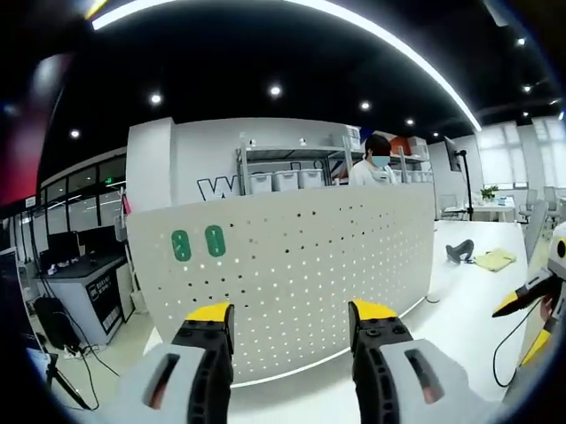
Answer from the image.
Q: Not the pixel distance, the real one: how far is the point at column 372, row 275 from the point at column 386, row 328? [meters]
A: 0.321 m
Q: Not the pixel distance, the real one: how far is the point at column 443, row 261 from the point at column 204, row 204? [meters]
A: 0.987 m
Q: Not the pixel distance, the real one: how far is the point at column 129, row 173 from the point at column 429, row 174? [meters]
A: 5.912 m
Q: How far from the camera would you say the point at column 204, row 204 is? [meters]
A: 0.243 m
Q: What's the camera's distance to the point at column 443, row 261? [meters]
A: 0.631 m
Q: which is nearer, the point at column 372, row 275 or the point at column 129, row 173
A: the point at column 372, row 275
Q: Tell me the distance from the viewpoint to the point at column 135, row 187. [meters]
A: 1.904 m
Q: Is the point at column 386, row 328 less than 0.04 m away from where the picture was taken?
A: no
